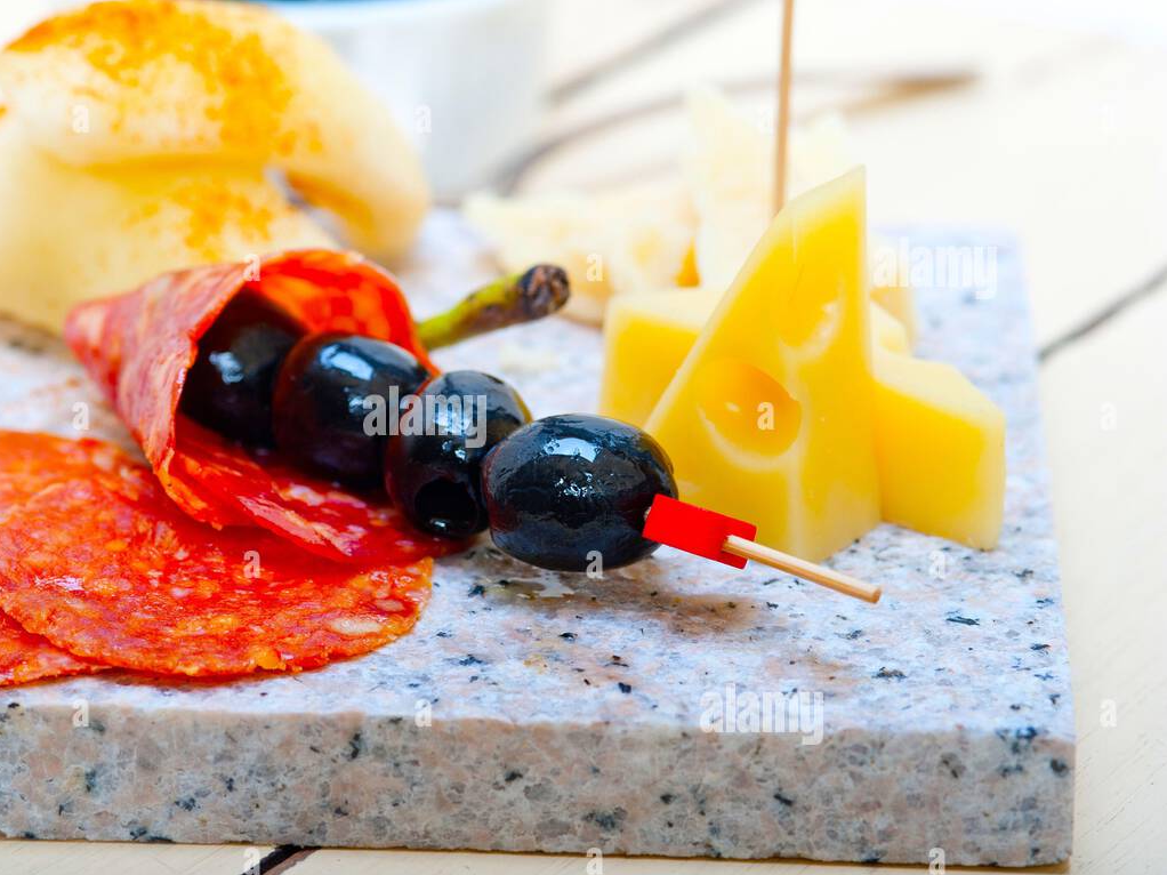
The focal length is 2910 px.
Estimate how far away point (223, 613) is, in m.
0.35
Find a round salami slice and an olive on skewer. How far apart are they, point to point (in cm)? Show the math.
Round salami slice: at (186, 588), depth: about 35.3 cm
Olive on skewer: at (465, 440), depth: about 35.4 cm
Difference across the image: about 3.8 cm
Depth difference = 35.4 - 35.3 = 0.1 cm
Straight-line distance = sqrt(difference across the image^2 + depth difference^2) = sqrt(3.8^2 + 0.1^2) = 3.8 cm
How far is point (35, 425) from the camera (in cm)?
40.1
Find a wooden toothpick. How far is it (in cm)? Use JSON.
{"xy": [740, 545], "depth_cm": 34.1}
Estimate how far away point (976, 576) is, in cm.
35.5
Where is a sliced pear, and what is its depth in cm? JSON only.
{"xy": [79, 222], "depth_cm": 42.1}
